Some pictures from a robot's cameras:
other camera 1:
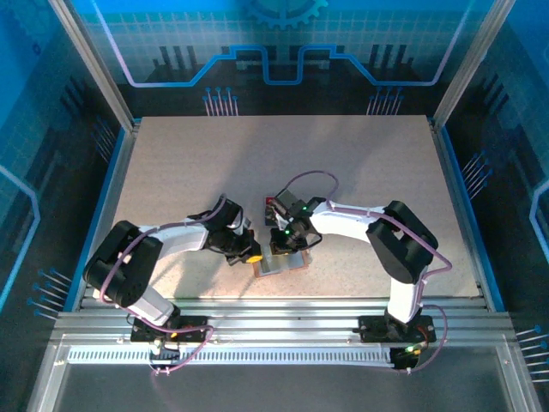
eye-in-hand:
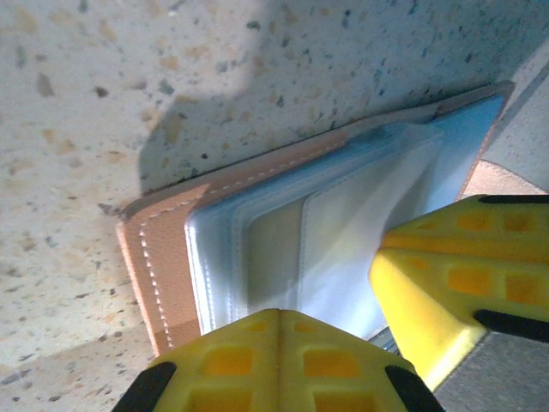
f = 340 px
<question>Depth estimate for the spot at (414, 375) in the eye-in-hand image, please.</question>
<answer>approx. 6.0 cm</answer>
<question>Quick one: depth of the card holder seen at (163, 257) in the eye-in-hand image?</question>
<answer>approx. 7.0 cm</answer>
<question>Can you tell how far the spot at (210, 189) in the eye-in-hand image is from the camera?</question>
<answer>approx. 6.9 cm</answer>
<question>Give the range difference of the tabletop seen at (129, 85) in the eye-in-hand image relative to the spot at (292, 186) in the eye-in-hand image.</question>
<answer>approx. -2.6 cm</answer>
